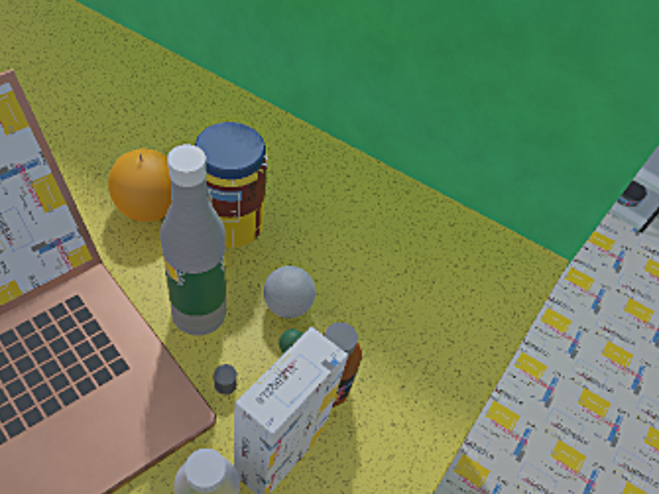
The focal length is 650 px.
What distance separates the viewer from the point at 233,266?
745 millimetres

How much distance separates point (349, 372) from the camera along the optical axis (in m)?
0.597

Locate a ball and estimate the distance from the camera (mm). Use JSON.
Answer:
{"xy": [290, 292], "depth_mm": 670}

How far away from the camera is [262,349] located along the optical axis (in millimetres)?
682

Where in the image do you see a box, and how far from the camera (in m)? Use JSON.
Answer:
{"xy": [286, 412], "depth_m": 0.464}

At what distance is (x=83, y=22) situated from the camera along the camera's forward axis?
0.987m

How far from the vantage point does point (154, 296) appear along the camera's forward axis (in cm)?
70.6

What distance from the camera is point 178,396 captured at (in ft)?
2.044

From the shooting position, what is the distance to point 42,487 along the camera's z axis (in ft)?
1.803

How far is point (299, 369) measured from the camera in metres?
0.488
